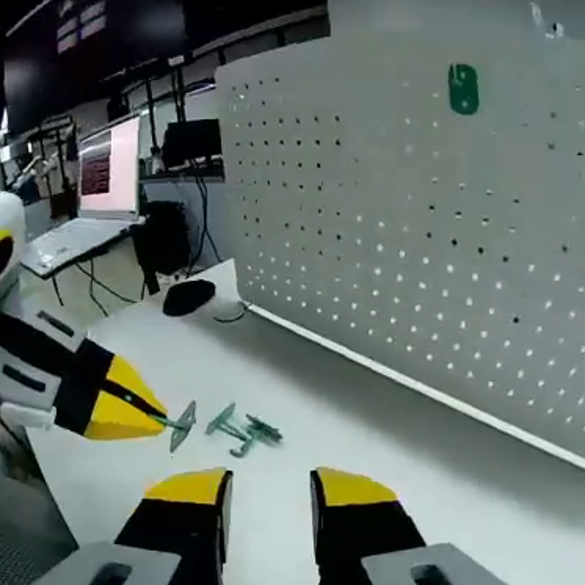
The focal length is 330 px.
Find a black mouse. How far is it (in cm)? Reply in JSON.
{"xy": [185, 297], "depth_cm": 56.4}
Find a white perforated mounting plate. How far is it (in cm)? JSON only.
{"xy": [534, 254], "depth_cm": 20.5}
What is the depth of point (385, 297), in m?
0.342
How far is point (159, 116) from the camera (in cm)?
471.8
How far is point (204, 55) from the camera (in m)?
3.655
